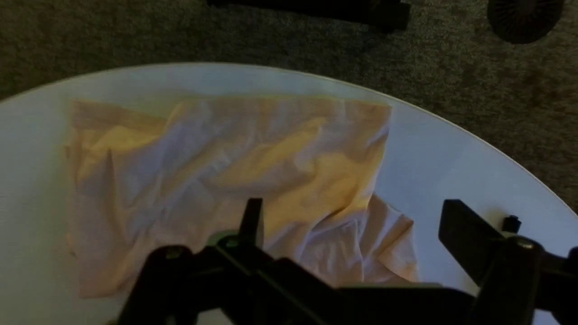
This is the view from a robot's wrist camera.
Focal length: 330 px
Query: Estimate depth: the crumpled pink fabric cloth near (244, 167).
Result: 0.409 metres
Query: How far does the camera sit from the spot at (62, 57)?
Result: 1.130 metres
